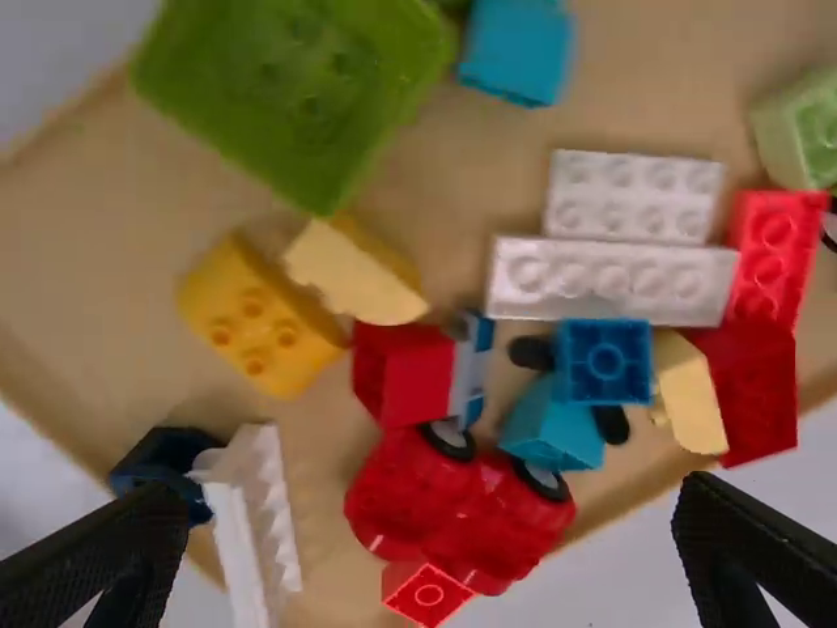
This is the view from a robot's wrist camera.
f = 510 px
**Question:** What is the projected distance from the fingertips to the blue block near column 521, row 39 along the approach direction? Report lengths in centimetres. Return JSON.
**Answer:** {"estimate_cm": 10.3}

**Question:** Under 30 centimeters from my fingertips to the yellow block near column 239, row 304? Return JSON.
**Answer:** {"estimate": true}

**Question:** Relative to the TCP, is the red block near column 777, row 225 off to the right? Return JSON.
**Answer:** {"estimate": true}

